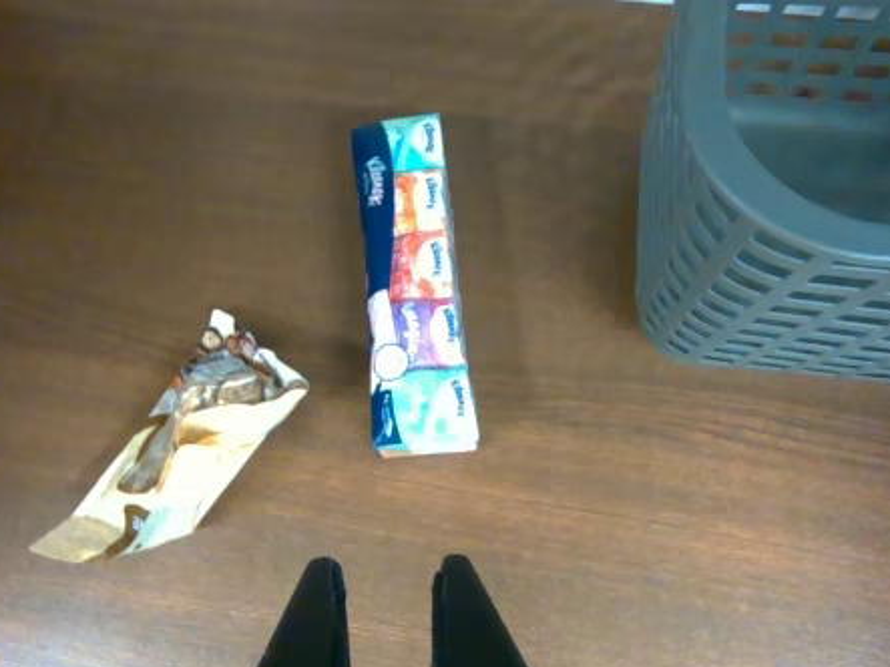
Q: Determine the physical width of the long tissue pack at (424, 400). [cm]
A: 6.5 centimeters
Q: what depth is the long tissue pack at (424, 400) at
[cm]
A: 45.1 centimeters
